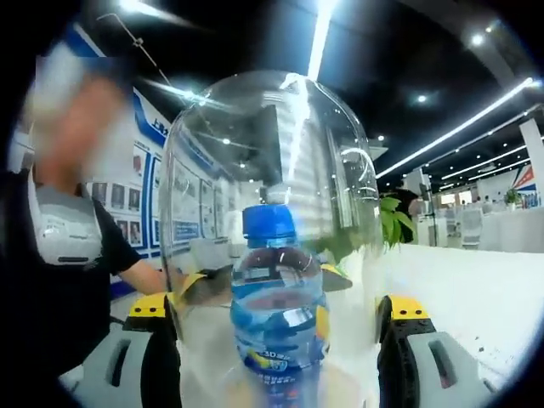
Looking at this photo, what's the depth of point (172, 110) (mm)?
2023 millimeters
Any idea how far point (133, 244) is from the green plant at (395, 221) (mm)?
2031 millimeters
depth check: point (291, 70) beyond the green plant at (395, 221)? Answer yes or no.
yes
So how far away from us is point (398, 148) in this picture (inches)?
128.3 inches
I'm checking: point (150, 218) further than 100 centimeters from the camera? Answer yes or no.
yes
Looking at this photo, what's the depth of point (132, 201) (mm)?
1375 millimeters
